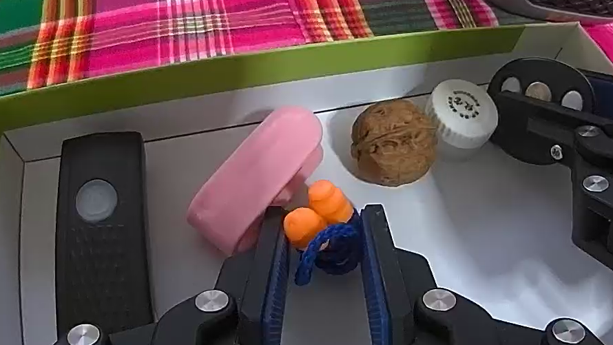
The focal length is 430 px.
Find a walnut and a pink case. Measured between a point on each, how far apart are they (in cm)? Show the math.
Walnut: at (395, 141), depth: about 12.8 cm
Pink case: at (257, 177), depth: about 11.4 cm
Offset across the image: about 4.1 cm
Depth offset = 12.8 - 11.4 = 1.4 cm
Straight-line distance = sqrt(offset across the image^2 + depth offset^2) = sqrt(4.1^2 + 1.4^2) = 4.3 cm
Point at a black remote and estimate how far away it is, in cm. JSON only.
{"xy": [102, 228], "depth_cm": 9.7}
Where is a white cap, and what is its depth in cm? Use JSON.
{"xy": [463, 110], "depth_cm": 14.4}
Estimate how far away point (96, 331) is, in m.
0.06
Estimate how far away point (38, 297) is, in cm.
9.9
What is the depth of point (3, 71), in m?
0.15
